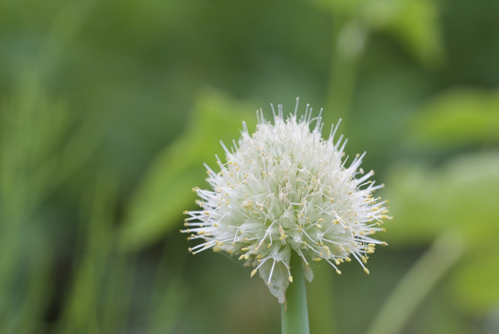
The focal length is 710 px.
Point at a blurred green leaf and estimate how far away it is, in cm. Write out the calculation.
Position in the image: (182, 169)
Edge pixels: (125, 247), (231, 99)
Apparent size = sqrt((231 - 125)^2 + (247 - 99)^2) = 182 px
Physical size ≈ 7.0 cm
Distance from the camera = focal length * physical size / apparent size = 710 * 7.0 / 182 = 27.3 cm
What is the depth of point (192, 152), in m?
0.266
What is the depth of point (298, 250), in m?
0.164
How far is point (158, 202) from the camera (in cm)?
27.1
